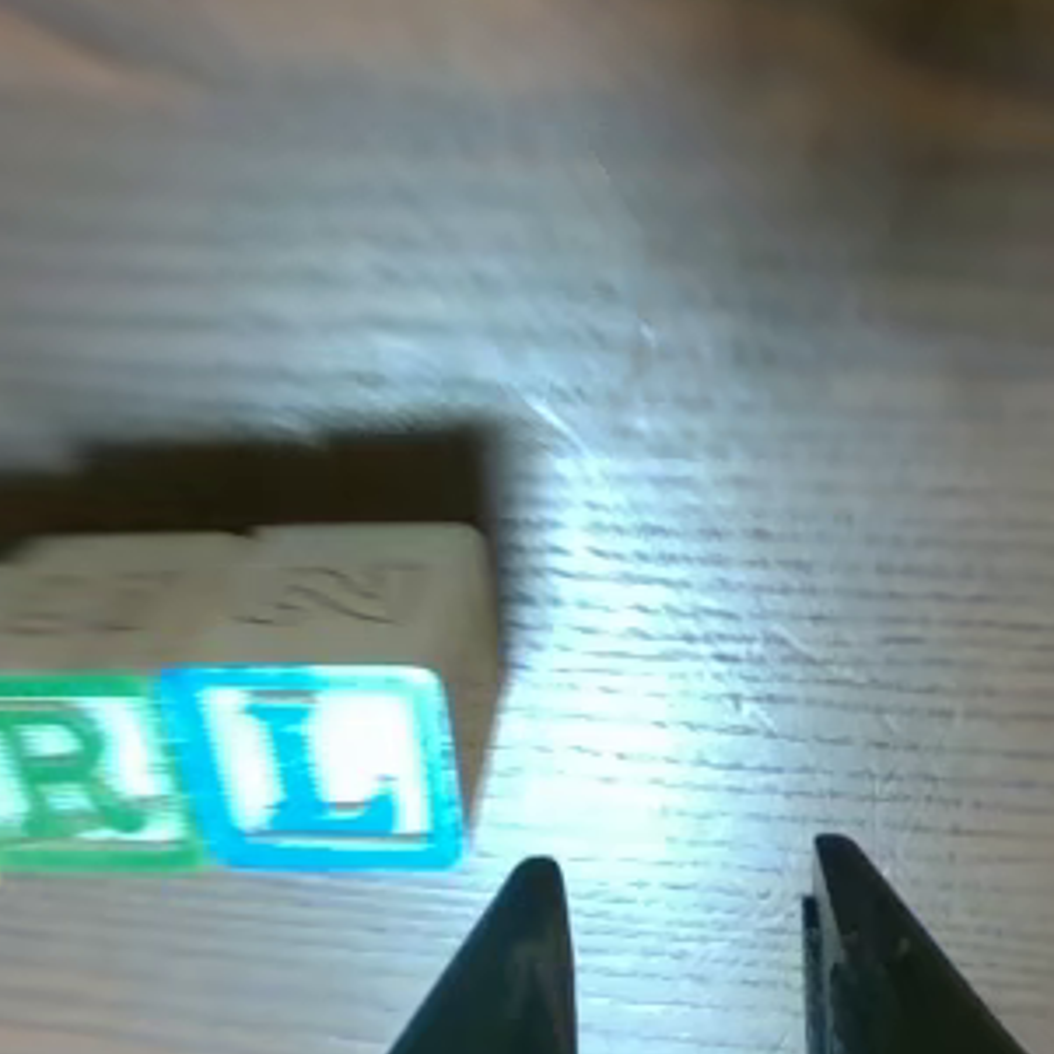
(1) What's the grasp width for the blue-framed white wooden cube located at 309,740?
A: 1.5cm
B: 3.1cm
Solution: B
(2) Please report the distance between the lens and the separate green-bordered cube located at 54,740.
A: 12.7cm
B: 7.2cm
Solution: A
